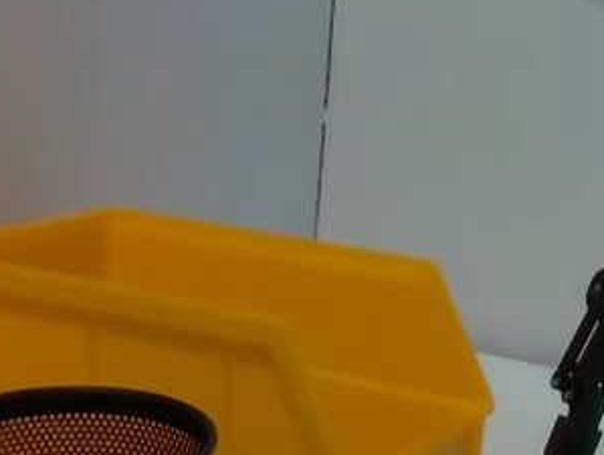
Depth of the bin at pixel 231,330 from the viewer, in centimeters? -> 44.8 centimeters
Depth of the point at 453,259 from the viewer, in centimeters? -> 86.5 centimeters
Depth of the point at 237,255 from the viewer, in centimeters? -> 60.6 centimeters
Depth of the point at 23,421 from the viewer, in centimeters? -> 39.9 centimeters
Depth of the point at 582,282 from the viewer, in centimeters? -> 82.7 centimeters
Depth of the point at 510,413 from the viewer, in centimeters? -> 73.1 centimeters
